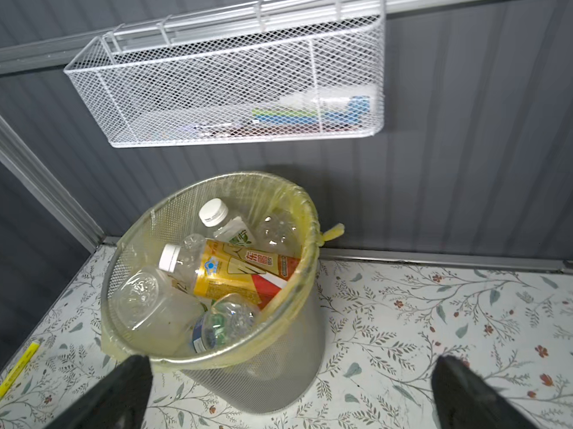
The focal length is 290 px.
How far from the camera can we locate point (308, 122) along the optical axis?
35.0 cm

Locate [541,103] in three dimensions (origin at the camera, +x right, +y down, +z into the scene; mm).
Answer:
(337, -137, 370)

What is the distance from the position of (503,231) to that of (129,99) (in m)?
0.652

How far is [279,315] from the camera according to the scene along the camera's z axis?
0.274m

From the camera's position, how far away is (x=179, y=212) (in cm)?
43.8

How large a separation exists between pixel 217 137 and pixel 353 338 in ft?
1.290

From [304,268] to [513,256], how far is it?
1.684 ft

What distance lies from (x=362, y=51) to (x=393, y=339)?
43.3 centimetres

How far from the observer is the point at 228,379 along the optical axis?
1.152 feet

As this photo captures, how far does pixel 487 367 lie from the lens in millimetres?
448

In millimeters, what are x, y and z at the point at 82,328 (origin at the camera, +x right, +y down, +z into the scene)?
(-447, 233, 660)

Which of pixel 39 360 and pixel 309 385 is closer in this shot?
pixel 309 385

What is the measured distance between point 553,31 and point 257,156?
1.425 ft

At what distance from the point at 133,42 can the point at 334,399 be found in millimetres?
586

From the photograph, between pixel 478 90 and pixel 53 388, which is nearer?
pixel 478 90

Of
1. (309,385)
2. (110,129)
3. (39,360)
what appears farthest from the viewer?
(39,360)

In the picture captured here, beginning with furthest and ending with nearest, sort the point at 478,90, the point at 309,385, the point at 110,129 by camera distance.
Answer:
the point at 309,385
the point at 110,129
the point at 478,90

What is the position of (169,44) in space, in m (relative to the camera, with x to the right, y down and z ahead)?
(-0.160, -0.220, 0.400)

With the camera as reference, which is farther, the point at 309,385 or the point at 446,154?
the point at 309,385

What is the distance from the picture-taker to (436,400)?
0.097 m

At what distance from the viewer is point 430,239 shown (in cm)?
59.5

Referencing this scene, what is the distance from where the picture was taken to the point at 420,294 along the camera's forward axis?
0.546m

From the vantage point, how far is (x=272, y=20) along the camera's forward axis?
1.160 feet
